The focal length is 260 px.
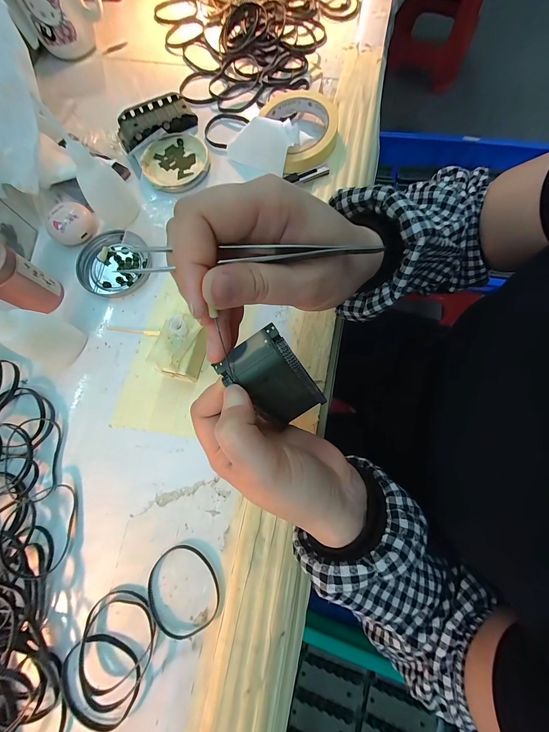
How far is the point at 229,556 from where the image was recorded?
22.5 centimetres

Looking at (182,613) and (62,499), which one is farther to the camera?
(62,499)

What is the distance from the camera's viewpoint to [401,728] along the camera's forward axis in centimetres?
35.9

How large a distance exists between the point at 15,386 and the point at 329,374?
1.038 feet

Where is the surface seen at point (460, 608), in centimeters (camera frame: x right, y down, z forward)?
(14.2, 18.5, 20.2)

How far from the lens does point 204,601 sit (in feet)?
0.721

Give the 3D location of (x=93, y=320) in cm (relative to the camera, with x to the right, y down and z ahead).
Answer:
(-19.4, -4.8, 28.3)

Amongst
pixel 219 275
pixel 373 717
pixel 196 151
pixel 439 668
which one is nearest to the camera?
pixel 219 275

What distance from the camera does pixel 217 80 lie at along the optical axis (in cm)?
36.0

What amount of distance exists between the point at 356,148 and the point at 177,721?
22.64 inches

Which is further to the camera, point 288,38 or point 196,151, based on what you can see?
point 288,38

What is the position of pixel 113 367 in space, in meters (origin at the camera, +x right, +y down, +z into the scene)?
(-0.165, 0.001, 0.271)

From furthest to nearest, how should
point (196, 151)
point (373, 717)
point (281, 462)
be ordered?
1. point (373, 717)
2. point (196, 151)
3. point (281, 462)

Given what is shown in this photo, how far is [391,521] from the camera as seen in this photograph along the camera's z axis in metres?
0.174

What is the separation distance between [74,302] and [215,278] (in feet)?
0.867

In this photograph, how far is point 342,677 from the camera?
0.376m

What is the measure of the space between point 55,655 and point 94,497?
0.386ft

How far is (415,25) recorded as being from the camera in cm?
142.7

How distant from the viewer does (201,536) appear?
231mm

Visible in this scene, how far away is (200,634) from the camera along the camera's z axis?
21.3 centimetres

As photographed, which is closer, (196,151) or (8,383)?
(8,383)

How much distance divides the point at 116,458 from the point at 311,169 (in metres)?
0.371

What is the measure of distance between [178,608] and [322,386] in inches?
8.82
